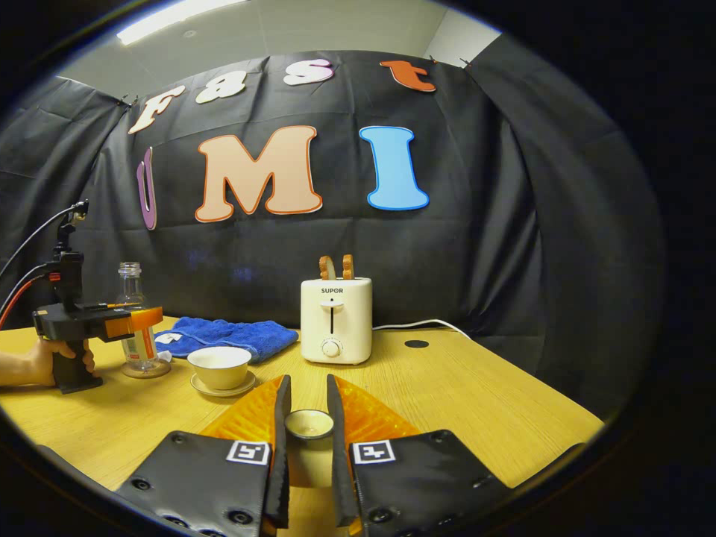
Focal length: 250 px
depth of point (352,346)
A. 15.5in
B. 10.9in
A. 15.5in
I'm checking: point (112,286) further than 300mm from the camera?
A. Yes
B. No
A. Yes
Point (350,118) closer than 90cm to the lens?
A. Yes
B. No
A. Yes
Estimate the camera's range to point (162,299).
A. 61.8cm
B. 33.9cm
A. 61.8cm
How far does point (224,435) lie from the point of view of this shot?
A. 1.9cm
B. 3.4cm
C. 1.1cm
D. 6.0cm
D. 6.0cm
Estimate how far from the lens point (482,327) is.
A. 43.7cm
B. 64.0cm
B. 64.0cm
